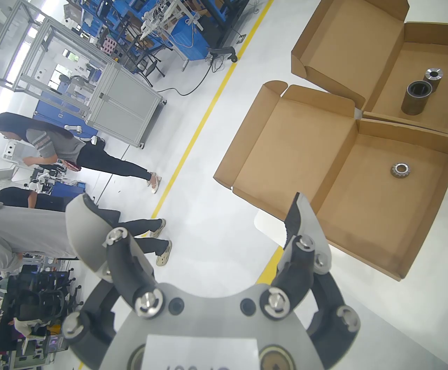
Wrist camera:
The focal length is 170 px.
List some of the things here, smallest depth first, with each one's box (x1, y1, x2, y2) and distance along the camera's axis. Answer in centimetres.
1. open brown cardboard box: [214, 81, 448, 280], 39.6 cm
2. blue plastic bin: [169, 16, 209, 60], 215.6 cm
3. gray metal cabinet: [87, 63, 166, 147], 256.8 cm
4. blue cabinet: [33, 94, 98, 138], 388.5 cm

